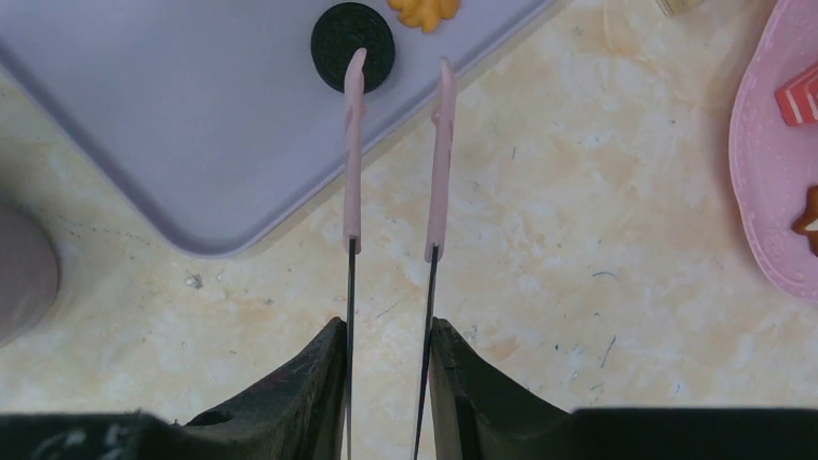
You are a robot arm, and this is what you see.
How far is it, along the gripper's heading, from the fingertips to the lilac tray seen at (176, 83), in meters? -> 0.156
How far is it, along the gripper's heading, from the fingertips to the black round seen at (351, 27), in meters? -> 0.173
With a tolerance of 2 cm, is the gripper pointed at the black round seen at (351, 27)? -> No
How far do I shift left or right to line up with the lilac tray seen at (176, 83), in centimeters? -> left by 11.9
